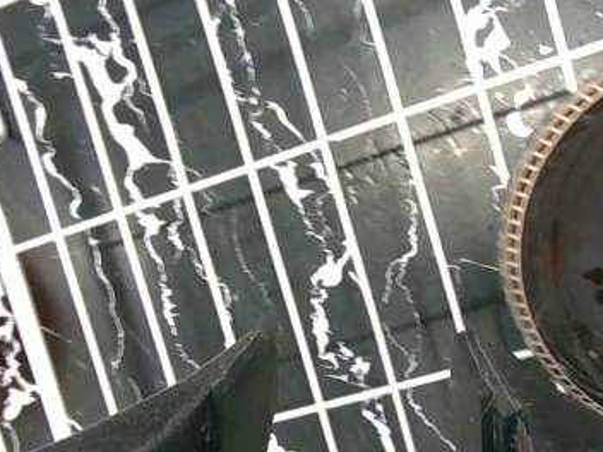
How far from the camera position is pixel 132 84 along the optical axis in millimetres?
293

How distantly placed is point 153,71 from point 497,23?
13.9 cm

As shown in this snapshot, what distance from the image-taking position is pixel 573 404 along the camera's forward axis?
9.1 cm

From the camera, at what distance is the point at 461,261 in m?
0.252

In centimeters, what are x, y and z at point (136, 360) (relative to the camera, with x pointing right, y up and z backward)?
(-7.1, -5.9, -30.1)

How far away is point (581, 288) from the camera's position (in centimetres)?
16.0

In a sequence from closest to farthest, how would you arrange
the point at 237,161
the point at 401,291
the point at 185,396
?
the point at 185,396 → the point at 401,291 → the point at 237,161

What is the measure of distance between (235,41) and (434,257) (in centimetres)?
11.6

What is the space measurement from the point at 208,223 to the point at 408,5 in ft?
0.385

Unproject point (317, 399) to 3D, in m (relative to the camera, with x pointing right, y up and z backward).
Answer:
(0.007, -0.071, -0.275)

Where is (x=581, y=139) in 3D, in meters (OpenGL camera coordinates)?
(0.070, 0.022, -0.163)

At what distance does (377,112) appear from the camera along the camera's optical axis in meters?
0.260

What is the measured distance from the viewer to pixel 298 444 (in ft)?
0.914

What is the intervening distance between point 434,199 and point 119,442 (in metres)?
0.187

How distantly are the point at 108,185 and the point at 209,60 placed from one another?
0.068 metres

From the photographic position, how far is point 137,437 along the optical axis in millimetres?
88

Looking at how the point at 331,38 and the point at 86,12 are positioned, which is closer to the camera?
the point at 331,38

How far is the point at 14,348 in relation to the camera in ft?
1.057

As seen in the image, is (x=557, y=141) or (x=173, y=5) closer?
(x=557, y=141)

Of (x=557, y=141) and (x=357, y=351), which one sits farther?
(x=357, y=351)

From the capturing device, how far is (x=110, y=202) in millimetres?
301

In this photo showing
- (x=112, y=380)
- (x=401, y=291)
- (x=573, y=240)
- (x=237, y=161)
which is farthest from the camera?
(x=112, y=380)

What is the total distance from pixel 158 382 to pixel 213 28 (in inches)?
5.89
